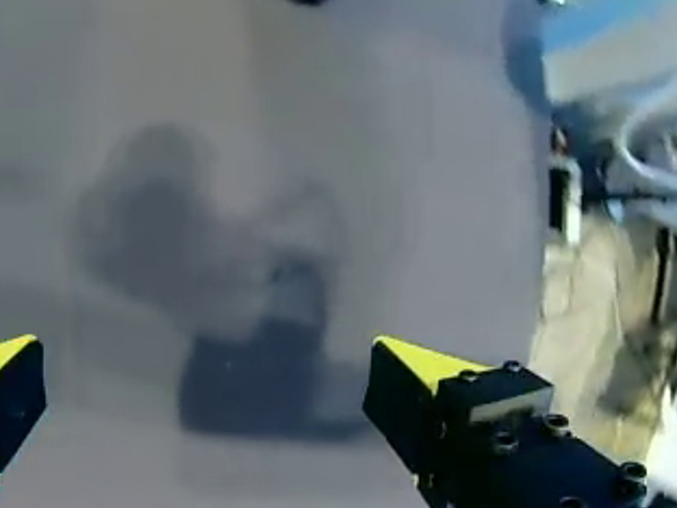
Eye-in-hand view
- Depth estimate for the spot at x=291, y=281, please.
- 39.5 centimeters
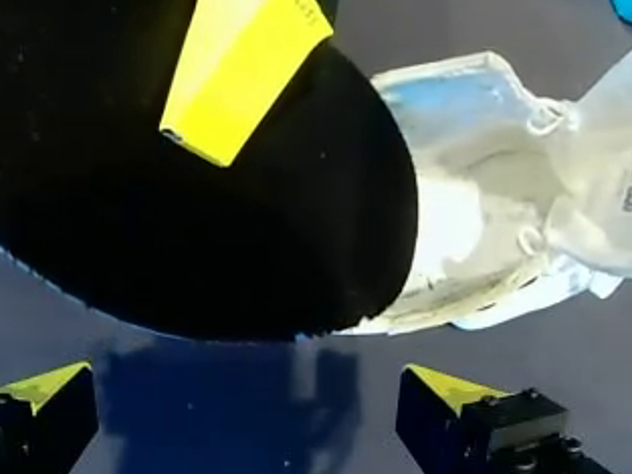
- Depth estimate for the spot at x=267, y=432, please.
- 20.6 centimeters
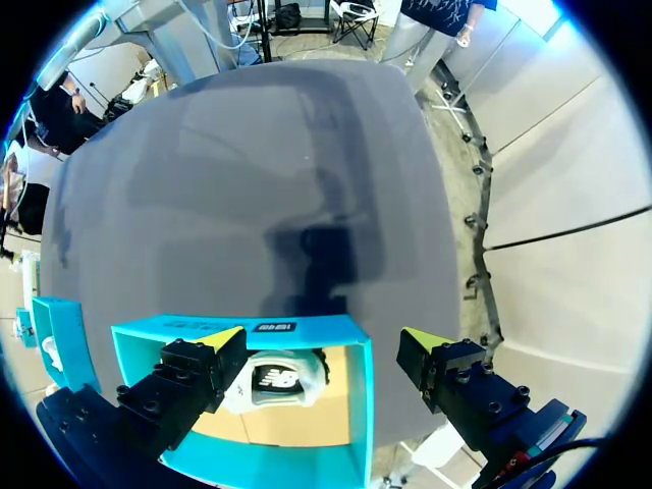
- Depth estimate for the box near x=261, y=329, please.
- 26.2 centimeters
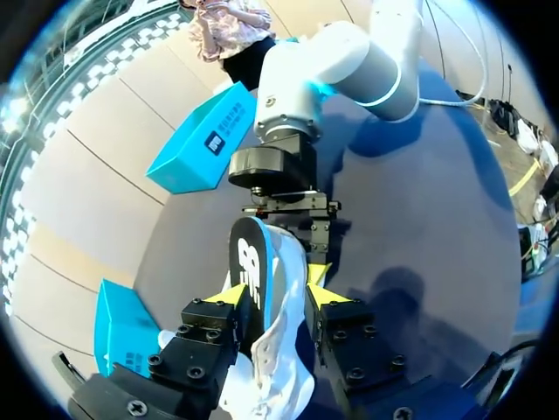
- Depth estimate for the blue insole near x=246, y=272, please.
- 15.0 centimeters
